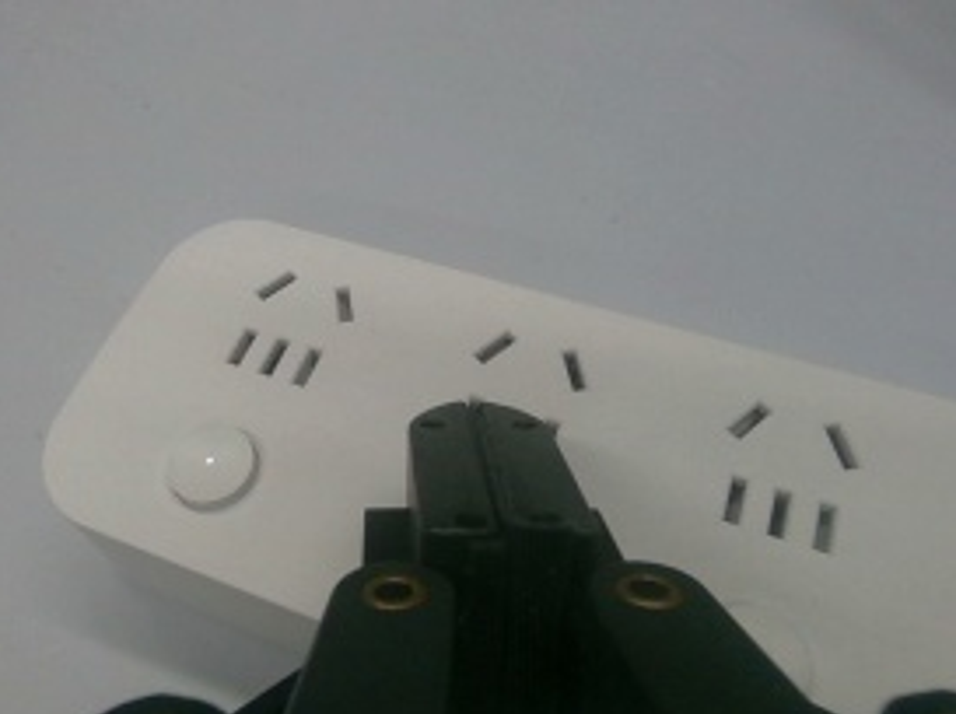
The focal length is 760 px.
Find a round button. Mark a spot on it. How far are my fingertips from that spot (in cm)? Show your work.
Where the fingertips would meet: at (448, 464), depth: about 11.2 cm
Round button: at (211, 460), depth: about 12.3 cm
Forward = object depth - fingertip depth = 12.3 - 11.2 = 1.1 cm
Right of the fingertips: about -3.7 cm
Down from the fingertips: about 0.0 cm
Straight-line distance = sqrt(forward^2 + right^2 + down^2) = sqrt(1.1^2 + (-3.7)^2 + 0.0^2) = 3.9 cm
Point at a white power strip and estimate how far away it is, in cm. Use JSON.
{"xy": [898, 523], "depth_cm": 11.1}
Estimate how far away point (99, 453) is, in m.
0.126
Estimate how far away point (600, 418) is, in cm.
12.4
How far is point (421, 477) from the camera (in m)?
0.086
